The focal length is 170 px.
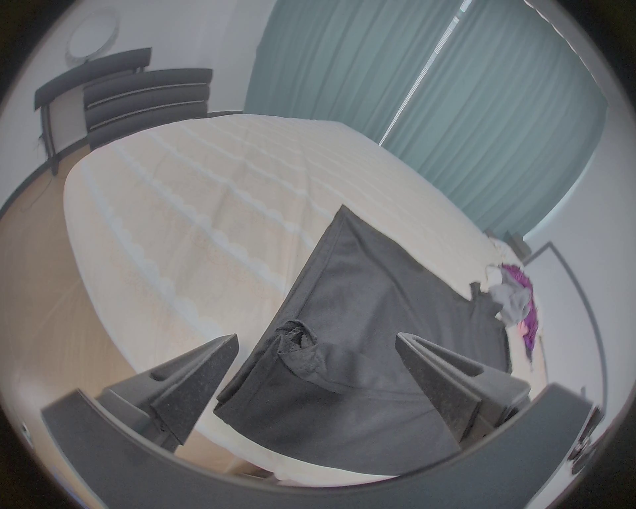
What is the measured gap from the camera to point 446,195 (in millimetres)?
1299

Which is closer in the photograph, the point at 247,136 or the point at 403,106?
the point at 247,136

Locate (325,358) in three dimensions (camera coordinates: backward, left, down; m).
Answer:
(-0.140, -0.007, 0.093)

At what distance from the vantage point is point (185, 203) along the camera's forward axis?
180 mm

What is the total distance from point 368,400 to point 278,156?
43.4 centimetres

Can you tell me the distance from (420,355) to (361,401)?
10.8cm

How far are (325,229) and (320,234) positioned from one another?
16 millimetres

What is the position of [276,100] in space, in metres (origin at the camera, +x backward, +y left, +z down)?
(-1.448, 0.449, -1.676)

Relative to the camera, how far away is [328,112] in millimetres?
1339

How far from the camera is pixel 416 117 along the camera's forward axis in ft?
3.427

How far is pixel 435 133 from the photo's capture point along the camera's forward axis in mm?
1049

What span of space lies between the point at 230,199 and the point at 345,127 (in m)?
1.188

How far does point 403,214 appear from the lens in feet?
1.354

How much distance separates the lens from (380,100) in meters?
1.089

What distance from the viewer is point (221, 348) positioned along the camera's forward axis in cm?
7.5

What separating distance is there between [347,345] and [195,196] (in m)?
0.258

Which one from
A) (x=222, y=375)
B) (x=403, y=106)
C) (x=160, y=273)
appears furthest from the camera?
(x=403, y=106)

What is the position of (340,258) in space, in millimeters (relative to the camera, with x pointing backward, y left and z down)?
(-224, -30, 6)

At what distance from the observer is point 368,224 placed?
0.286m

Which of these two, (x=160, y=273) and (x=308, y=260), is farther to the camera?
(x=308, y=260)

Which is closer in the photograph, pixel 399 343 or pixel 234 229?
pixel 399 343

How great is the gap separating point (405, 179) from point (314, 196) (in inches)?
24.51

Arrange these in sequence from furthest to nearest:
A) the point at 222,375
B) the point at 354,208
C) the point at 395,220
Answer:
the point at 395,220
the point at 354,208
the point at 222,375
